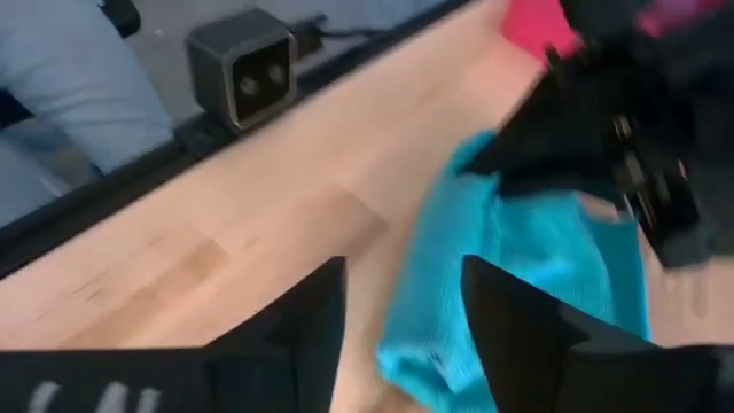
What's the distance from the claw tips to the teal microfiber towel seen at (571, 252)? No need to be exact.
Answer: about 13 cm
